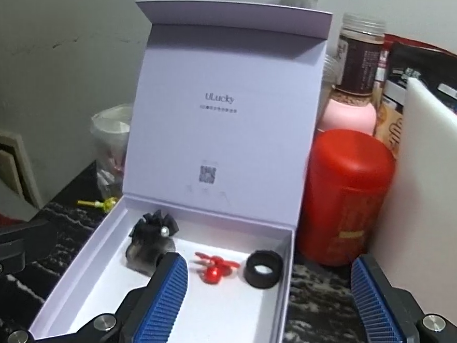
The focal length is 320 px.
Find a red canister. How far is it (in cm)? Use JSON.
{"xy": [349, 166], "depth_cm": 32.0}
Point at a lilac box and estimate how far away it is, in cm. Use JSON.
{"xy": [231, 75], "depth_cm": 35.6}
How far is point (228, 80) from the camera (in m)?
0.357
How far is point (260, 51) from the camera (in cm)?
35.2
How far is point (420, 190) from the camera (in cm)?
25.1
